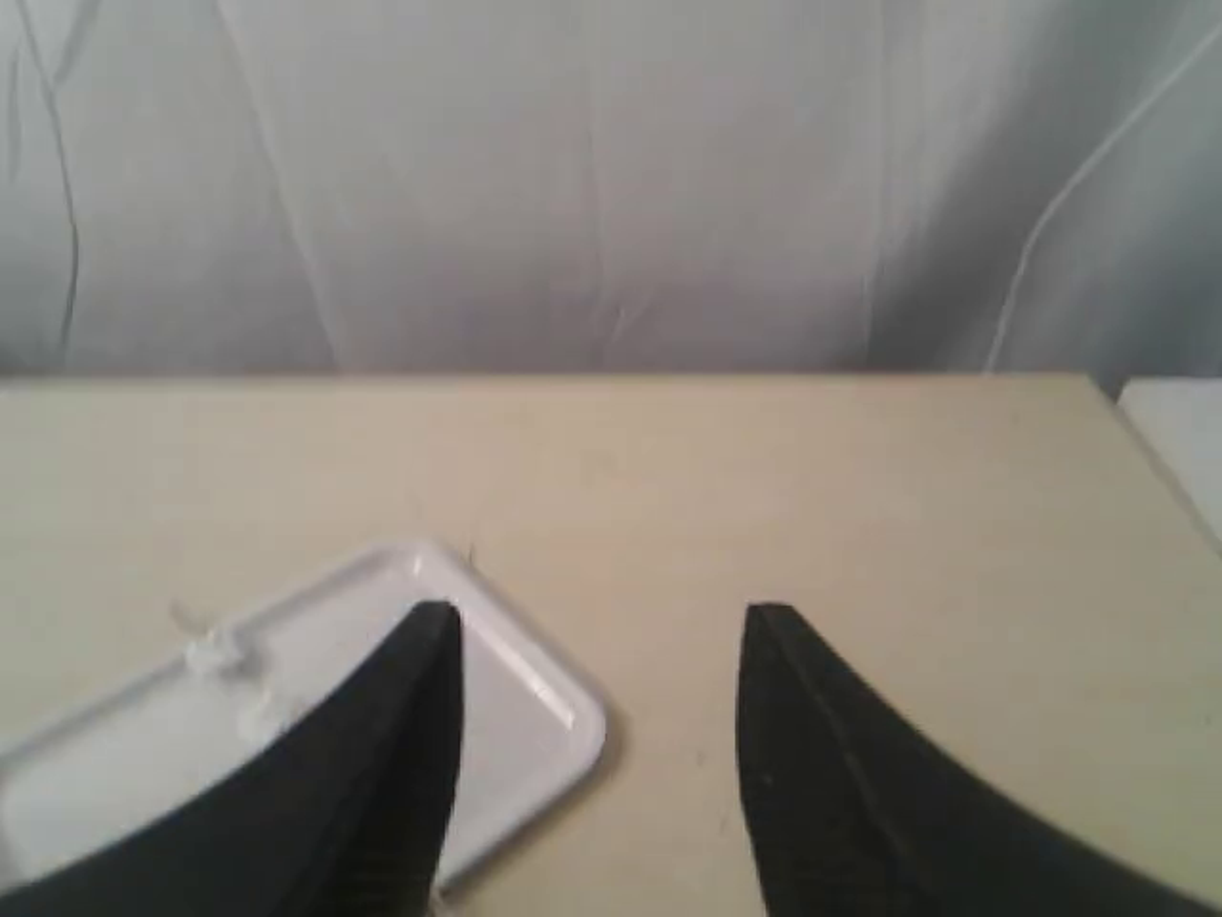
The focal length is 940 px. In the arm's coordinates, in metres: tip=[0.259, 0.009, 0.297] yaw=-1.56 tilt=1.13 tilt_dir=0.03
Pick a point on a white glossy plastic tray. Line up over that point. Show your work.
White glossy plastic tray: at (128, 755)
Going straight down, the gripper lands: below the image
Error right in the image ≈ -0.234 m
Error up in the image ≈ 0.141 m
Image right, in the arm's axes = (cos(yaw), sin(yaw)) = (cos(-1.56), sin(-1.56)) = (0.011, -1.000)
Image up, in the arm's axes = (-sin(yaw), cos(yaw)) = (1.000, 0.011)
Move = error right × image right + error up × image up = -0.234 × (0.011, -1.000) + 0.141 × (1.000, 0.011) = (0.138, 0.236) m
Goal = tip + move = (0.259, 0.009) + (0.138, 0.236) = (0.397, 0.245) m
Distance to move = √(0.138² + 0.236²) = 0.273 m
Lined up to begin with (within 0.02 m)? 0.273 ≥ 0.02, so no
